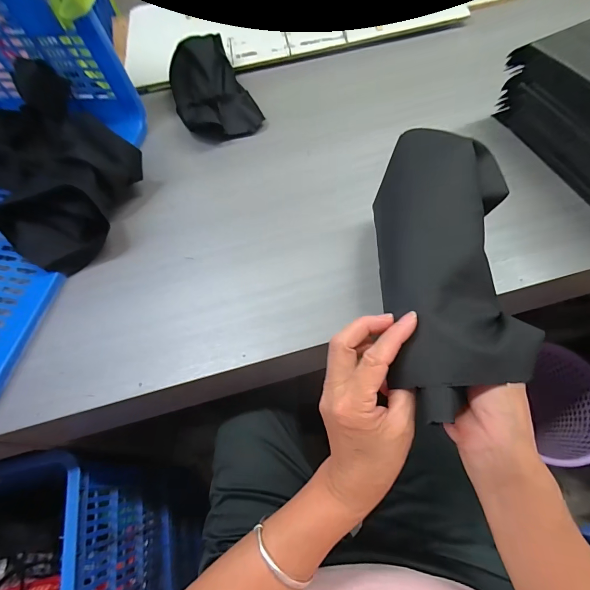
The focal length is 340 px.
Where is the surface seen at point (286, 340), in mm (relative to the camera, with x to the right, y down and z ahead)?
(-11, 57, 423)

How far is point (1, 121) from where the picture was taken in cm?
49.1

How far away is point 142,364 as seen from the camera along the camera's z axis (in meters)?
0.428

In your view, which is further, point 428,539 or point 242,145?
point 242,145

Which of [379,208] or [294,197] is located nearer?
[379,208]

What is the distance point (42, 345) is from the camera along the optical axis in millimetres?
447

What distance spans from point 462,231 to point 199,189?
0.396 metres

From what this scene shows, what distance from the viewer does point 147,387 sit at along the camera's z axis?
0.418 m

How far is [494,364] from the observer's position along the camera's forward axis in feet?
0.849

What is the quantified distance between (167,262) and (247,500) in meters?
0.341

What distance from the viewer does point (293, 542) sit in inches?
10.90

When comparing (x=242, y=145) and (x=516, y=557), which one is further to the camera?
(x=242, y=145)

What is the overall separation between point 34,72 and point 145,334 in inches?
15.81

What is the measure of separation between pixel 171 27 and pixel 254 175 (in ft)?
1.567

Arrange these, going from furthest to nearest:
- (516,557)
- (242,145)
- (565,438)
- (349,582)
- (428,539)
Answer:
(565,438) → (242,145) → (428,539) → (349,582) → (516,557)

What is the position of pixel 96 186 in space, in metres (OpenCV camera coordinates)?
(-0.279, -0.153, 0.477)

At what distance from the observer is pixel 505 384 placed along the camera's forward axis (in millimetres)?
255

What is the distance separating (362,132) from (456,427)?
0.500 meters

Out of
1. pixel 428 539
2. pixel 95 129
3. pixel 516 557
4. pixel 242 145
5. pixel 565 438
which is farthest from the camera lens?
pixel 565 438

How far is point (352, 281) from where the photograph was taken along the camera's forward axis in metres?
0.448

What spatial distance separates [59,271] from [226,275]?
0.786ft

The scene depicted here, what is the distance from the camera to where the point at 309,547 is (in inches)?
10.89

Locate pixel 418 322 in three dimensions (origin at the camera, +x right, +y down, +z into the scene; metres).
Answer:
(0.097, 0.022, 0.266)
